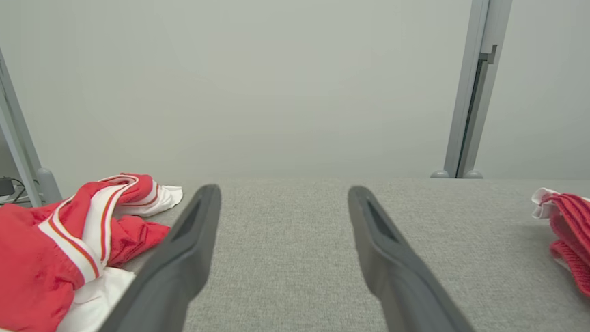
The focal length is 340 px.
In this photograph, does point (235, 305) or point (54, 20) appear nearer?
point (235, 305)

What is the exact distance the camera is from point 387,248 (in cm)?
7.8

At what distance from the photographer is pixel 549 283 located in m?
0.26

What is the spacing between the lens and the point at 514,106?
66.0 centimetres

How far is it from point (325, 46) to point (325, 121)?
0.15m

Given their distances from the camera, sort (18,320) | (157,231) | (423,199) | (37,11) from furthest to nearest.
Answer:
(37,11) > (423,199) > (157,231) > (18,320)

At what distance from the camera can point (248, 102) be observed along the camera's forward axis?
27.87 inches

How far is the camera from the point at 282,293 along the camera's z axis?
0.865 feet

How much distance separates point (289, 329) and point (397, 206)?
0.651 feet

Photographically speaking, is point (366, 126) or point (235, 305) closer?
point (235, 305)

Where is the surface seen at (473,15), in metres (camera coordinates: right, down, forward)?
(0.325, -0.274, 0.604)

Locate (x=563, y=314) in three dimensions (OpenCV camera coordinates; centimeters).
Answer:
(19.2, 10.6, 23.0)

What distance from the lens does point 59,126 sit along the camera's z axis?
0.77 m

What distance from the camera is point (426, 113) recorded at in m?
0.68

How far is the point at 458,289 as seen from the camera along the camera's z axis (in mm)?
255

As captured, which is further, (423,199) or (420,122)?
(420,122)

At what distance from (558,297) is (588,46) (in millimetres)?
590

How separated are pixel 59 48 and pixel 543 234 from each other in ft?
2.91

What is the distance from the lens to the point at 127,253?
29.6 centimetres

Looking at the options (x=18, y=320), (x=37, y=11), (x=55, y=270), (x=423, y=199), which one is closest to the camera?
(x=18, y=320)

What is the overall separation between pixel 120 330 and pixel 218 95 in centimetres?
68.3

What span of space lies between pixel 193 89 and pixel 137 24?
0.16 m

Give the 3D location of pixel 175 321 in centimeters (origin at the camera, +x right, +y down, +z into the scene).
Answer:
(-2.5, 3.3, 7.0)
